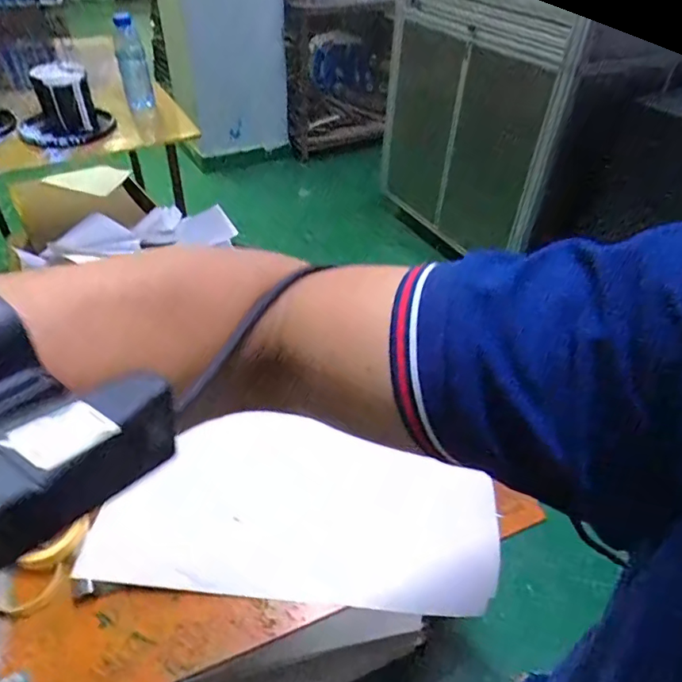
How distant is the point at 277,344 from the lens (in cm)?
22.6

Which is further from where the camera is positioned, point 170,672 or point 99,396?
point 170,672

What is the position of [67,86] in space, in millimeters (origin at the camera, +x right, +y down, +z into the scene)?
(-640, -598, 1207)

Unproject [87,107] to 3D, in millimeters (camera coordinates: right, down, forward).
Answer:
(-616, -568, 1252)

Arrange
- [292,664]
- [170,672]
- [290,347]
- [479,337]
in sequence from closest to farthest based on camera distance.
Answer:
[479,337]
[290,347]
[170,672]
[292,664]

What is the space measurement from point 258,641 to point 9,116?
4.335 feet

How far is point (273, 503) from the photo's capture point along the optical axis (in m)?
0.722

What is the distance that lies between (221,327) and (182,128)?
1458mm

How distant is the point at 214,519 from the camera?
71.1 centimetres

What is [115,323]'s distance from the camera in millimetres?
186

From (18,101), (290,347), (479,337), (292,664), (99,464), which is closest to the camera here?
(99,464)

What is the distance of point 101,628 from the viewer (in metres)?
0.625

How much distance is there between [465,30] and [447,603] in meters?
1.780

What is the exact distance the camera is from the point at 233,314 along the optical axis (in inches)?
8.84

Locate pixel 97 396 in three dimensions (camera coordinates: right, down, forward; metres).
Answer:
(-0.075, 0.017, 0.159)

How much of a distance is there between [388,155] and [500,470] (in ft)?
9.115

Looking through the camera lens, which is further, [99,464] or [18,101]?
[18,101]

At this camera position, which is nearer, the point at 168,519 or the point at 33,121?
the point at 168,519

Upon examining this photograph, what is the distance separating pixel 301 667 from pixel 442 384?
107.4 centimetres

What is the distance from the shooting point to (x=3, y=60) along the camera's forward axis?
1492mm

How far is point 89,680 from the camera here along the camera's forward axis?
0.589 metres

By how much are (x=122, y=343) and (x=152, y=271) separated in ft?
0.110

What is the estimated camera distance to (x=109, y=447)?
0.148m
